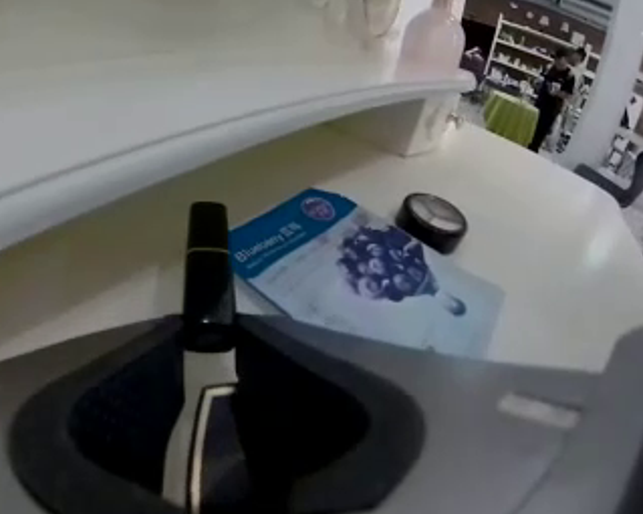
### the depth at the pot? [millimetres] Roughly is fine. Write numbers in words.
Two hundred twenty-three millimetres.

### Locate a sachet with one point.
(x=369, y=267)

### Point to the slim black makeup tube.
(x=206, y=257)

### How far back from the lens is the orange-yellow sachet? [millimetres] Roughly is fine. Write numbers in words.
Not in the image.

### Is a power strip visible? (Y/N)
N.

